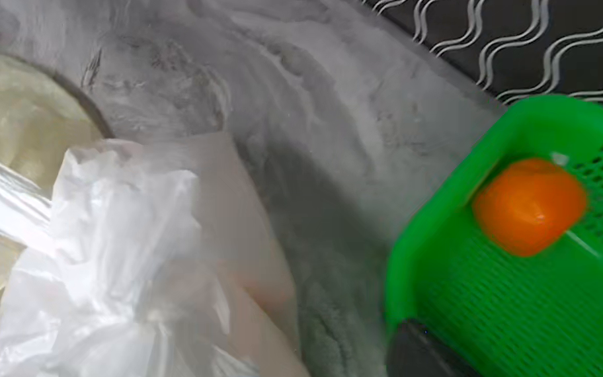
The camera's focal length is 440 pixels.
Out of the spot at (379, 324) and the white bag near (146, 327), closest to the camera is the white bag near (146, 327).
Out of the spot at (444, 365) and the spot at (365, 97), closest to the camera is the spot at (444, 365).
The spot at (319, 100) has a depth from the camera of 476 millimeters.
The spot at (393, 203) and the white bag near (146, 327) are 306 millimeters apart.
